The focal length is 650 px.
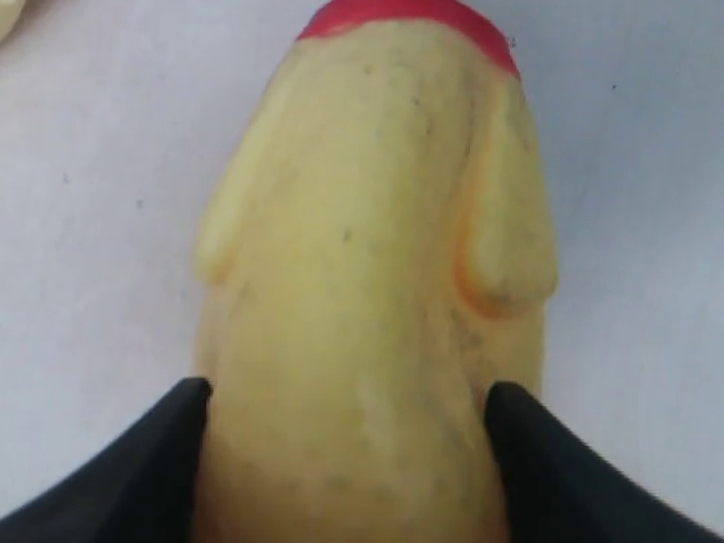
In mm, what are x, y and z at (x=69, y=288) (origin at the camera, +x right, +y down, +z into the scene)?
(-70, 4, 157)

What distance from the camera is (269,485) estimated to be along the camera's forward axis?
0.287ft

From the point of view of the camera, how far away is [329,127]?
111mm

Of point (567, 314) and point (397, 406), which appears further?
point (567, 314)

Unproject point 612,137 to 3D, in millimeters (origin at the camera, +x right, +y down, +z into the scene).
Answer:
(68, -37, 180)

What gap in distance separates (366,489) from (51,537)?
0.119 feet

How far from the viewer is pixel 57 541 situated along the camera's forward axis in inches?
2.68

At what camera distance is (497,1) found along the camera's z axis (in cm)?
18.0

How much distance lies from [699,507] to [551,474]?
11.0 cm

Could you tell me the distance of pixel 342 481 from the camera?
3.33 inches

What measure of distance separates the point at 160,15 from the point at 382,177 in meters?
0.098

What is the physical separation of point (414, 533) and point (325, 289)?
0.113 feet

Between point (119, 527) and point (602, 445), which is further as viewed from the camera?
point (602, 445)

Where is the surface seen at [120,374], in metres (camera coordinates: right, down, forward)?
(-0.058, 0.025, 0.156)

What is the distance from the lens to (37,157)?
159 millimetres

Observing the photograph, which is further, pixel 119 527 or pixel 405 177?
pixel 405 177

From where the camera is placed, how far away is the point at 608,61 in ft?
0.599

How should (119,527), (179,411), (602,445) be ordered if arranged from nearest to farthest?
(119,527) < (179,411) < (602,445)

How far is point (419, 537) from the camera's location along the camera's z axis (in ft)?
0.278

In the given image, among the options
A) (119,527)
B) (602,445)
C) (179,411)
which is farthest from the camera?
(602,445)

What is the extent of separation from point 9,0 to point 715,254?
189 mm

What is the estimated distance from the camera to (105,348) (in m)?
0.157

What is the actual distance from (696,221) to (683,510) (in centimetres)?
7.5
